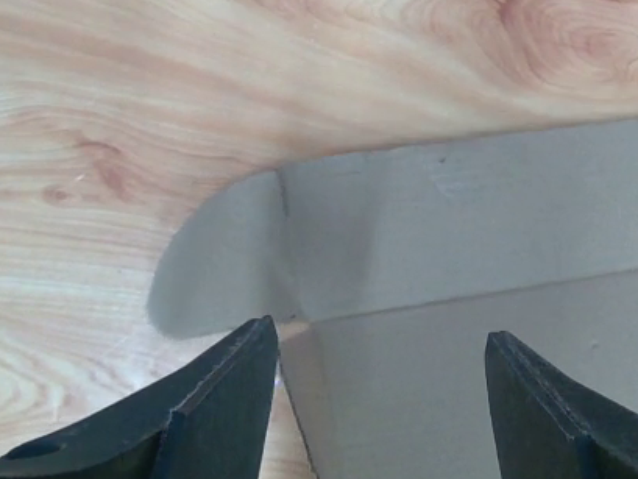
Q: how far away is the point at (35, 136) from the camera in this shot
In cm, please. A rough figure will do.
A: 22 centimeters
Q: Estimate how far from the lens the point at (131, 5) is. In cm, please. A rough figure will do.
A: 22 centimeters
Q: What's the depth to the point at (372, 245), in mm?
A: 230 millimeters
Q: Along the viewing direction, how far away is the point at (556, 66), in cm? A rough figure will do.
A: 23 centimeters
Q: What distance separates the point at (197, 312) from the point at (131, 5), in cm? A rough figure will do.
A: 11 centimeters
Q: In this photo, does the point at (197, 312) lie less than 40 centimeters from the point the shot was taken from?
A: yes
